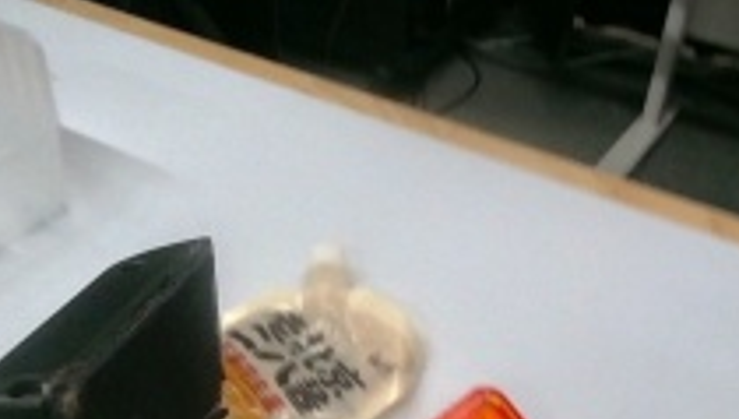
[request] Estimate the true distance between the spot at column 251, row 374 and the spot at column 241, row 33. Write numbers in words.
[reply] One hundred fifty-three centimetres.
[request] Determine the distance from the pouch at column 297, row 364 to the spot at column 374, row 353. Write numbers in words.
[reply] Three centimetres.
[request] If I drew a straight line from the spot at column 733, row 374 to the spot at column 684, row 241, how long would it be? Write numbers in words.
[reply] Ten centimetres.
